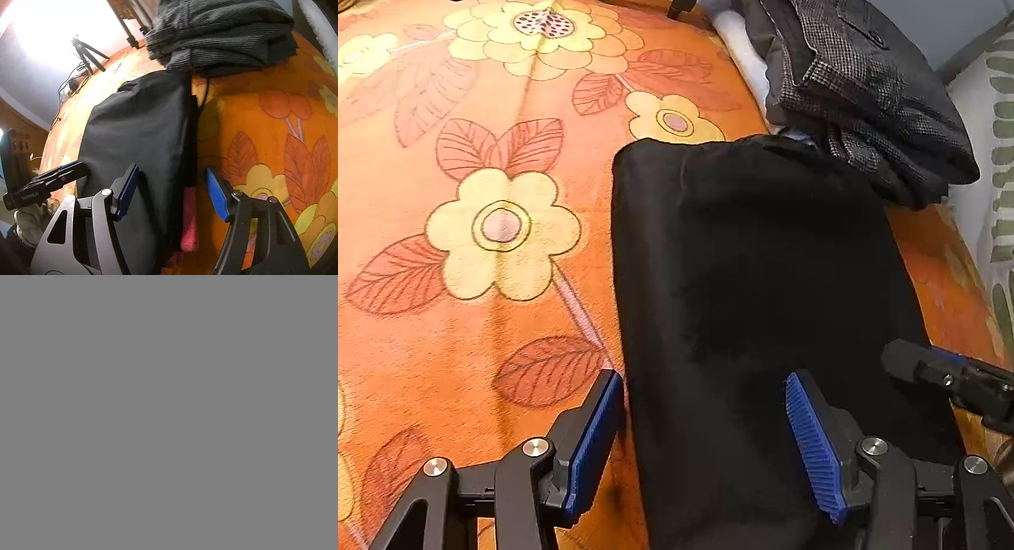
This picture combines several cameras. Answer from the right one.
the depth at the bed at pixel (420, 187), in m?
0.123 m

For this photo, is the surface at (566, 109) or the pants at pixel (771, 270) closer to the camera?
the pants at pixel (771, 270)

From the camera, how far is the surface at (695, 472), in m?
0.100 m

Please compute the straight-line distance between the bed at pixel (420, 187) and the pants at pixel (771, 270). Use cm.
15.5 cm

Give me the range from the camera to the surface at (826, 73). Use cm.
18.7 cm

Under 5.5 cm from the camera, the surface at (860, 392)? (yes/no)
no

